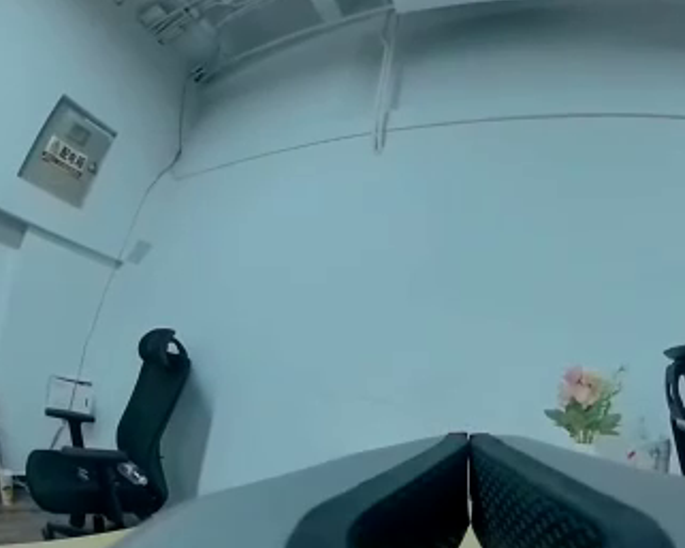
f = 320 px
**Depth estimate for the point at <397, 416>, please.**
104.6 cm

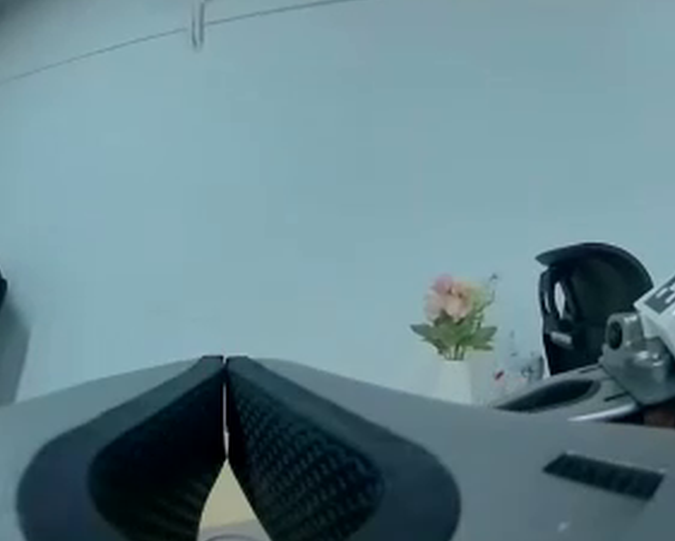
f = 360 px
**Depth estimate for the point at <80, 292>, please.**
118.1 cm

